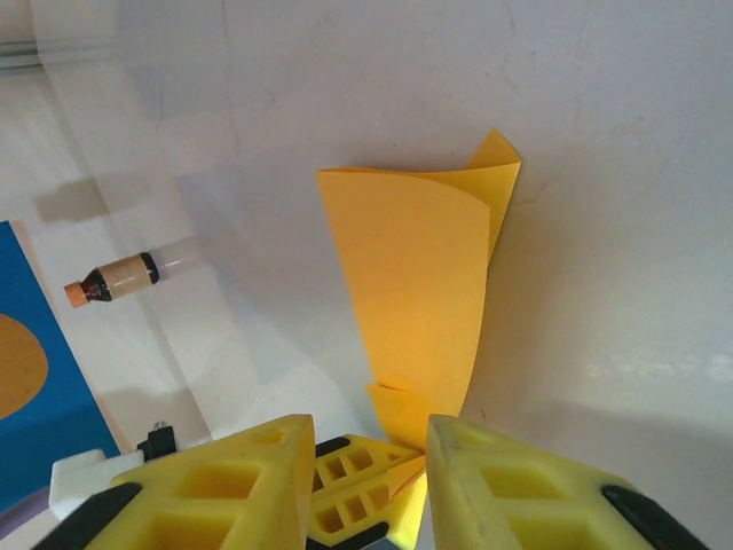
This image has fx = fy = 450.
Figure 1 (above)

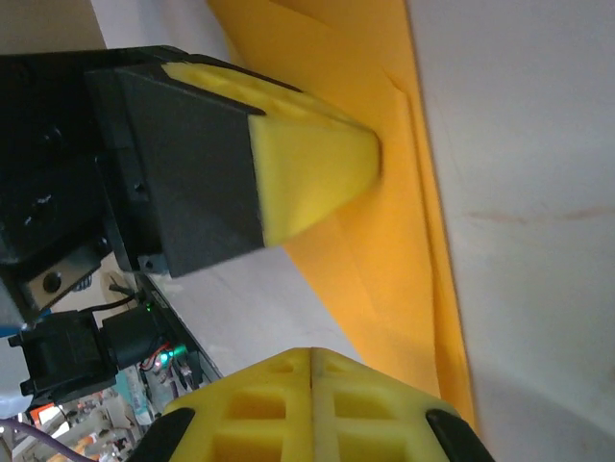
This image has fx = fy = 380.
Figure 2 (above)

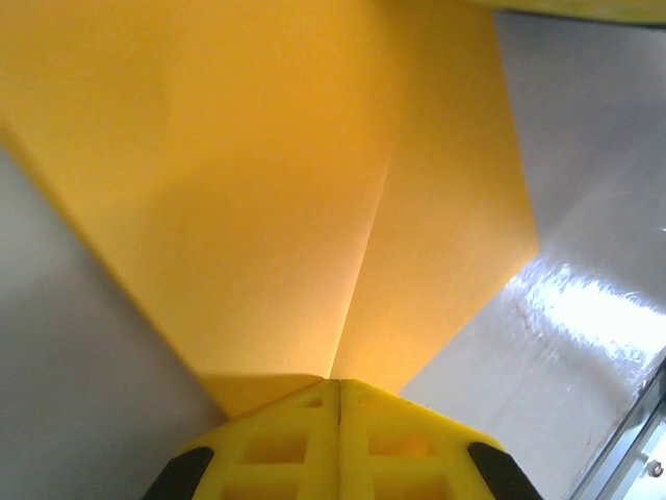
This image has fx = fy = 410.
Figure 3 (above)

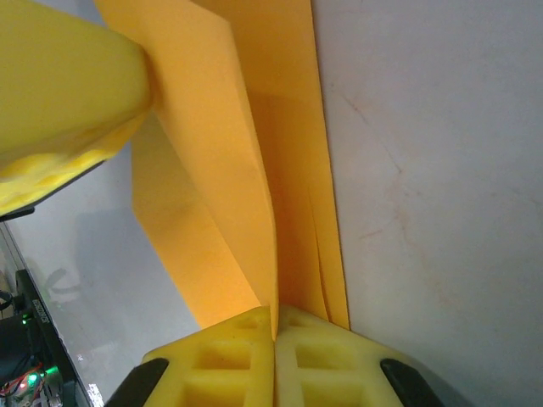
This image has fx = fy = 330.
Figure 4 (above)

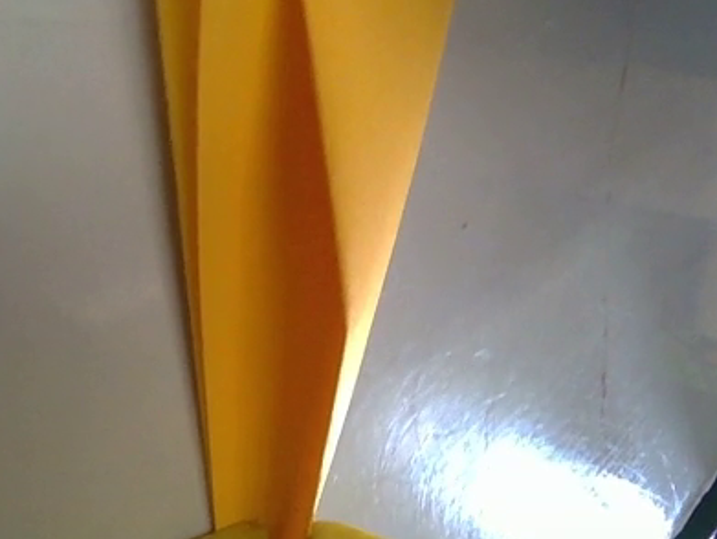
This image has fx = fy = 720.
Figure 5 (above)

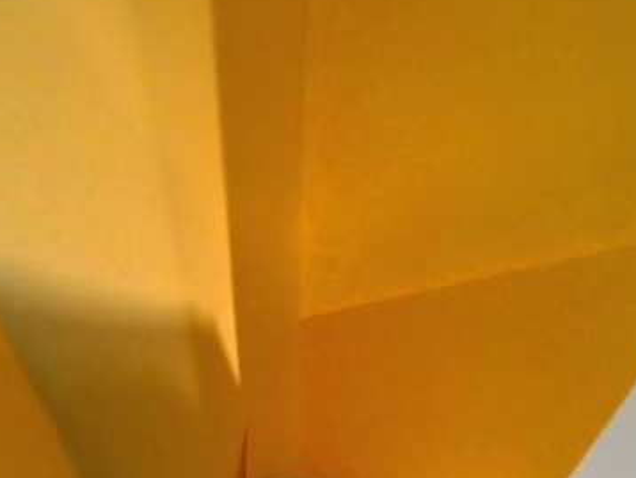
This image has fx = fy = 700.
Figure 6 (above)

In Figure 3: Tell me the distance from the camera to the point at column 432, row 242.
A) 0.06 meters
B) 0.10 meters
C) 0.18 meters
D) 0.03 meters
B) 0.10 meters
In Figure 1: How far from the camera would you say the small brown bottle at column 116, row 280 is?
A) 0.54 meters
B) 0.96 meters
A) 0.54 meters
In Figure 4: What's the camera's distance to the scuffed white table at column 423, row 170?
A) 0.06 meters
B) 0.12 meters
A) 0.06 meters
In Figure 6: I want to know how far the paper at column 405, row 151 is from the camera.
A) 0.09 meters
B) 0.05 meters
A) 0.09 meters
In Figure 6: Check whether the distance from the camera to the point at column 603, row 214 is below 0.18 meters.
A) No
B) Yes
B) Yes
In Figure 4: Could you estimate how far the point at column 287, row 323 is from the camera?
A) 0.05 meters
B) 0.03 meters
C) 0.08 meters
C) 0.08 meters
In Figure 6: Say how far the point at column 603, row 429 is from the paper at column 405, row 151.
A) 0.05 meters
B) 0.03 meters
A) 0.05 meters
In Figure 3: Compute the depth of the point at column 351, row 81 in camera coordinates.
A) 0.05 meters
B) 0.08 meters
B) 0.08 meters
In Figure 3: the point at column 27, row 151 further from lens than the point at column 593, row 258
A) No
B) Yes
A) No
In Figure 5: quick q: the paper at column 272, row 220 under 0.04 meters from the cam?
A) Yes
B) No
B) No
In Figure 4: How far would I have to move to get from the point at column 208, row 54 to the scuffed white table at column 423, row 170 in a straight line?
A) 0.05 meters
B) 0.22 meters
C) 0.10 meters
A) 0.05 meters
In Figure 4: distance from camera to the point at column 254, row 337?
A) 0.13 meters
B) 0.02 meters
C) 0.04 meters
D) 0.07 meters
D) 0.07 meters
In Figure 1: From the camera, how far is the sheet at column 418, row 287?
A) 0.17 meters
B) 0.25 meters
A) 0.17 meters
